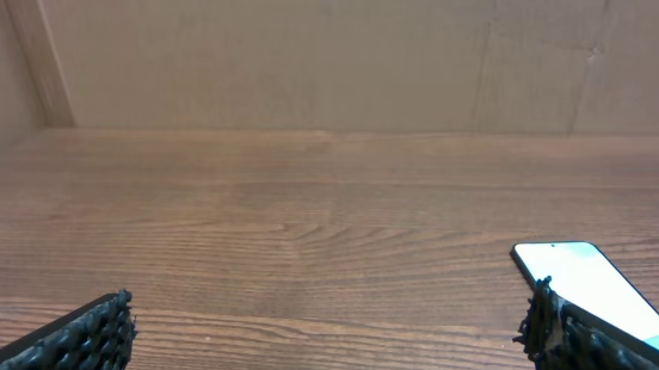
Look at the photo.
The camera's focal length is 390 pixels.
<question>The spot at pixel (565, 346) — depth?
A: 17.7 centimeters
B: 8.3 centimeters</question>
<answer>B: 8.3 centimeters</answer>
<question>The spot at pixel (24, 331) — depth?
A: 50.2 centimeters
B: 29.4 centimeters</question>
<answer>B: 29.4 centimeters</answer>
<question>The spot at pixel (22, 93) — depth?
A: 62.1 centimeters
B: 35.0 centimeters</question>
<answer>A: 62.1 centimeters</answer>
